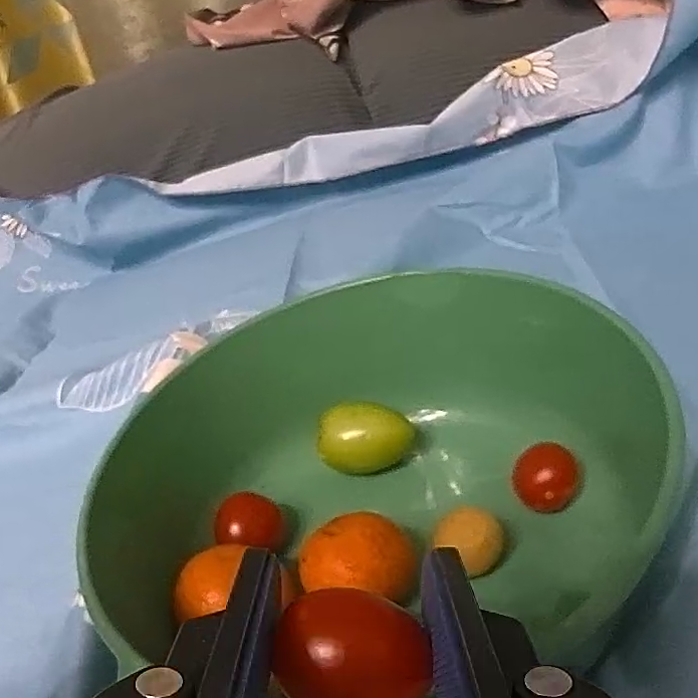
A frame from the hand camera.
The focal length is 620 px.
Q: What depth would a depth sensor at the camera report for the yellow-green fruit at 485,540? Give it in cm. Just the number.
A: 21.9
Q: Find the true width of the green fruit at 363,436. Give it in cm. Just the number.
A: 4.4
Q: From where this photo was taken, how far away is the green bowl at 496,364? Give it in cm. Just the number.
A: 26.7
